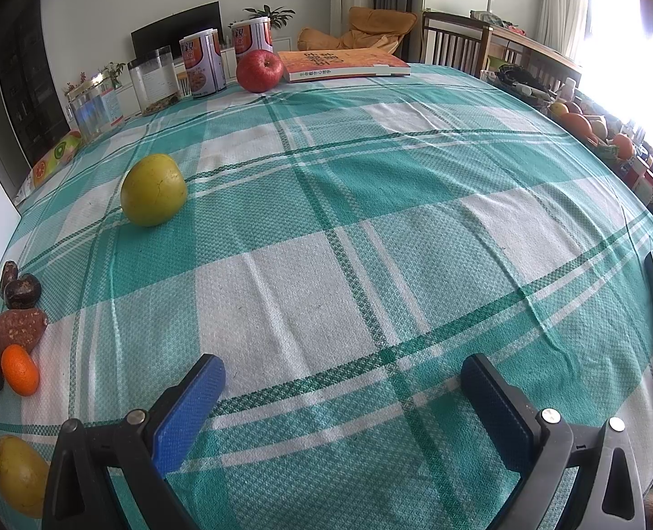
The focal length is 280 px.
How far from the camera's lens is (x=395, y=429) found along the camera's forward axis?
9.1 centimetres

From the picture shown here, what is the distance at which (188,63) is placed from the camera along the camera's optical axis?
12.70 inches

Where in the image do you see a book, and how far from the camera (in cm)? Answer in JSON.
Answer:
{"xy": [342, 64], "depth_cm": 35.6}

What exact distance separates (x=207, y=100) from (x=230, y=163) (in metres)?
0.244

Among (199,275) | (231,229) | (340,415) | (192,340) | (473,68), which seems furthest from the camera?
(473,68)

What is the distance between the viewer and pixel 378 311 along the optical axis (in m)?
0.123

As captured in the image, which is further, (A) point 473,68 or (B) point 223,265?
(A) point 473,68

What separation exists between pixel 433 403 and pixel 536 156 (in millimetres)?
279

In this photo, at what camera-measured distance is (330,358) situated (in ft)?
0.365

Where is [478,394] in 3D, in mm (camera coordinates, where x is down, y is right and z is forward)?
(48, 56, 84)

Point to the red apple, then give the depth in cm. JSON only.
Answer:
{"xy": [259, 71], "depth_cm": 30.6}

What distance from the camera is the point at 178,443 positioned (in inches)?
2.54

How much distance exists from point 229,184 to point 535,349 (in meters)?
0.220

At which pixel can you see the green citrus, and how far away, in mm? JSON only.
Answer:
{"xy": [153, 190], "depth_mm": 145}

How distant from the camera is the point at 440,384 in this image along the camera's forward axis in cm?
10.0

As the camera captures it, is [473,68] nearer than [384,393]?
No

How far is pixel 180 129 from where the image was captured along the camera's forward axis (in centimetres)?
28.3

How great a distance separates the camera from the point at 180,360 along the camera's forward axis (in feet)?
0.365

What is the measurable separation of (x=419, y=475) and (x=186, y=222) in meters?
0.192

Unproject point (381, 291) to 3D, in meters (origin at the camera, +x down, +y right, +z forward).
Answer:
(0.013, 0.026, 0.130)
